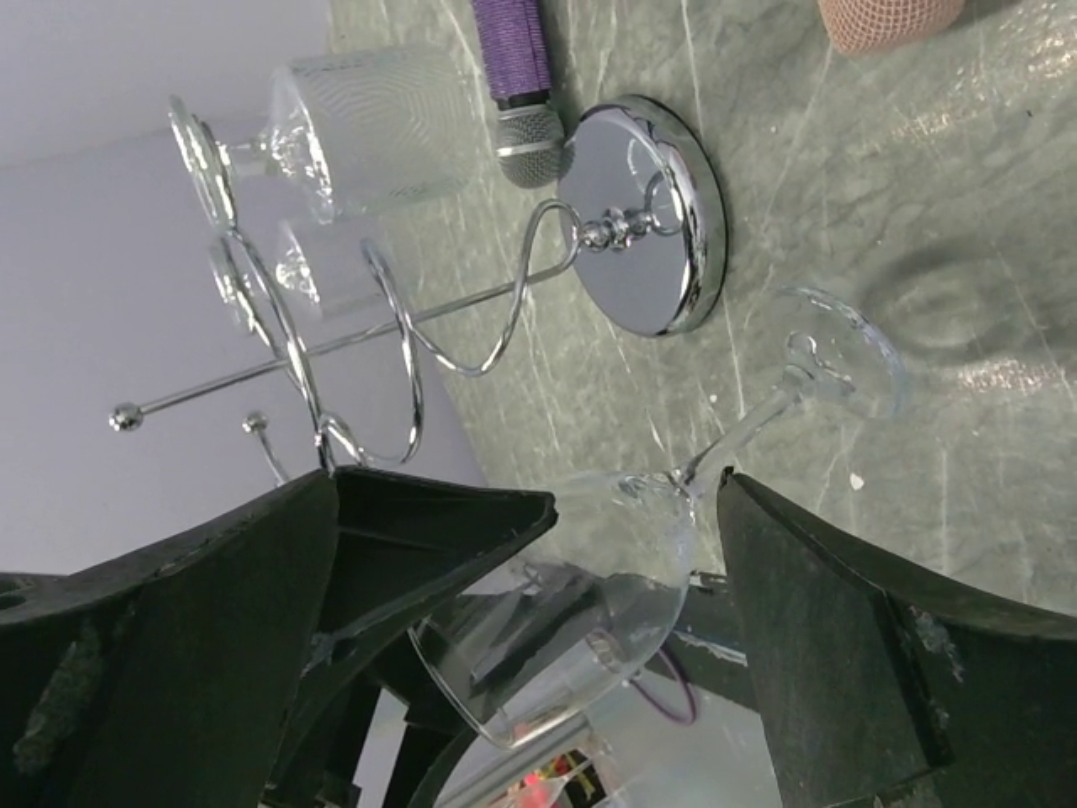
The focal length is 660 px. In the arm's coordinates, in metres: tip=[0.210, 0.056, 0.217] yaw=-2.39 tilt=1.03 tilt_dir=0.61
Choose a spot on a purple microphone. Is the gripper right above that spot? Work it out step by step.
Purple microphone: pixel (514, 68)
Spot straight below the gripper: (1055, 241)
Gap right in the image ≈ -0.311 m
Gap up in the image ≈ -0.015 m, after correcting for the viewing angle (in raw pixels, the point is above the landing spot)
Image right, in the arm's axes = (cos(yaw), sin(yaw)) = (cos(-2.39), sin(-2.39)) = (-0.731, -0.683)
Image up, in the arm's axes = (-sin(yaw), cos(yaw)) = (0.683, -0.731)
Move = gap right × image right + gap up × image up = -0.311 × (-0.731, -0.683) + (-0.015) × (0.683, -0.731) = (0.217, 0.223) m
Target = tip + move = (0.210, 0.056) + (0.217, 0.223) = (0.427, 0.279) m
Length of the move = √(0.217² + 0.223²) = 0.311 m
Lined up (within 0.02 m)? 0.311 ≥ 0.02, so no
